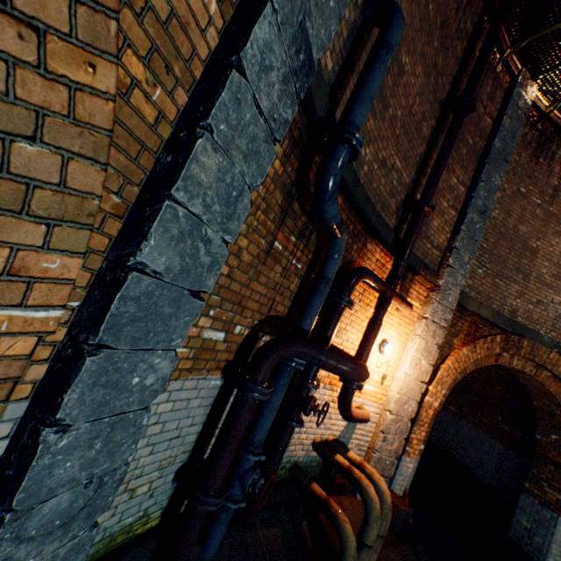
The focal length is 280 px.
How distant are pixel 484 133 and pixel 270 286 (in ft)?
20.3

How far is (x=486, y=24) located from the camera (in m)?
5.40

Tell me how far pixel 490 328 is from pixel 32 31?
25.8 ft

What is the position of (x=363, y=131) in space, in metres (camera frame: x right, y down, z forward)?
(1.05, -1.88, 3.55)

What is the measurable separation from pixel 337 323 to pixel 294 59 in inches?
110

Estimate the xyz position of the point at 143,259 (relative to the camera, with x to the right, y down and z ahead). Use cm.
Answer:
(-65, -10, 133)

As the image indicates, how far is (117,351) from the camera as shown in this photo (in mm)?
1390

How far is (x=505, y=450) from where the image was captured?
8203mm

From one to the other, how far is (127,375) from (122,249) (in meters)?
0.68

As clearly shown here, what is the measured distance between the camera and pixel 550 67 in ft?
18.9

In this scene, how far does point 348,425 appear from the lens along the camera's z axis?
4984 mm

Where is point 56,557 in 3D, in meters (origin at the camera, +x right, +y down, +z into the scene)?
(-1.22, 1.51, 1.52)

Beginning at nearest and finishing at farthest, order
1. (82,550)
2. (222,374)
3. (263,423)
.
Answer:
(82,550) → (222,374) → (263,423)

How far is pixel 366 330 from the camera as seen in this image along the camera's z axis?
4332 mm

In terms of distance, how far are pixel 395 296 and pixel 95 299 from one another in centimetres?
411

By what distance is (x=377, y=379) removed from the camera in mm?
5230

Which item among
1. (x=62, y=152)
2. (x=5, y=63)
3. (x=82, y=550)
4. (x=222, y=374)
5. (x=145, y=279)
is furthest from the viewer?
(x=222, y=374)

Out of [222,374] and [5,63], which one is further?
[222,374]

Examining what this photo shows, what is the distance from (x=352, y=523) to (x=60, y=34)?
6.33 m

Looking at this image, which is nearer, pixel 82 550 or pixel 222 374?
pixel 82 550

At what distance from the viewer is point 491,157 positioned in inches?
228

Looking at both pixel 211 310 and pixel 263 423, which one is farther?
pixel 263 423

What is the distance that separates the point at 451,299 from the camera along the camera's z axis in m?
5.65
